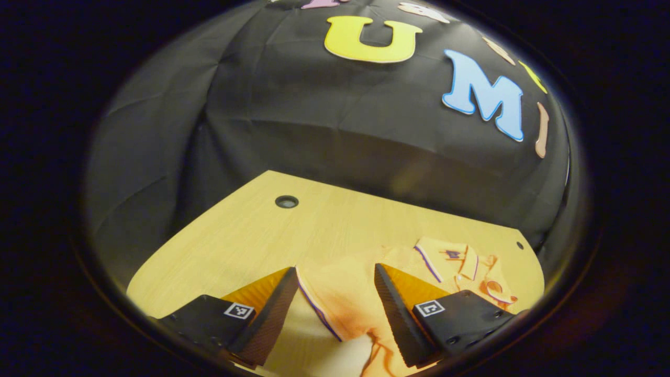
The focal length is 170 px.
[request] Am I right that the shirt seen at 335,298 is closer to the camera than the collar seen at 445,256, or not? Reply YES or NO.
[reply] YES
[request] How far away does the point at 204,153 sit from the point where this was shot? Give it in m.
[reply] approx. 0.64 m
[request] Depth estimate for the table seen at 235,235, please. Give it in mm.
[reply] approx. 257 mm
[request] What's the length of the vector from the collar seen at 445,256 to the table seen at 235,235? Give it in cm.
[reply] approx. 42 cm
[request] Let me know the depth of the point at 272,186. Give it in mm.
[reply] approx. 449 mm
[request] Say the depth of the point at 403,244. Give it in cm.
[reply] approx. 32 cm
